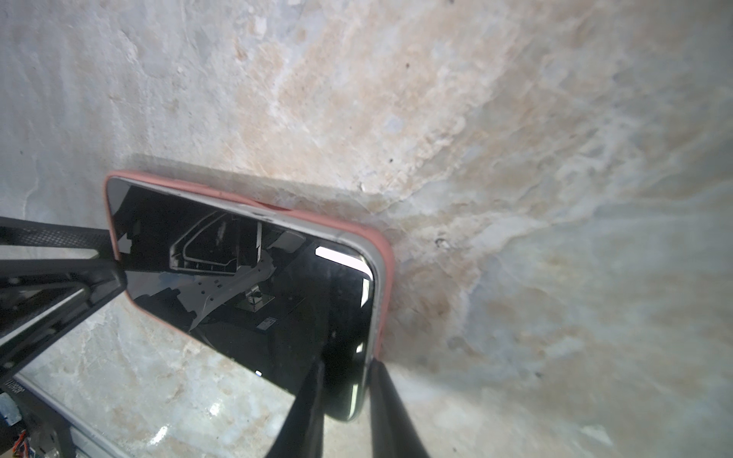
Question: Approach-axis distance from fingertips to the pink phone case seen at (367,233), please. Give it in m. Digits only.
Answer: 0.019

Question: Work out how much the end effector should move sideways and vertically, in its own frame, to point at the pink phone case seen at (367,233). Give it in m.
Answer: right by 0.008, then up by 0.046

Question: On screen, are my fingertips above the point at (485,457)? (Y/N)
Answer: Y

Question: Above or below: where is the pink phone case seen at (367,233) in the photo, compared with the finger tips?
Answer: above

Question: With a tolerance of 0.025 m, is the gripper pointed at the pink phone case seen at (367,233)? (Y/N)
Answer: N

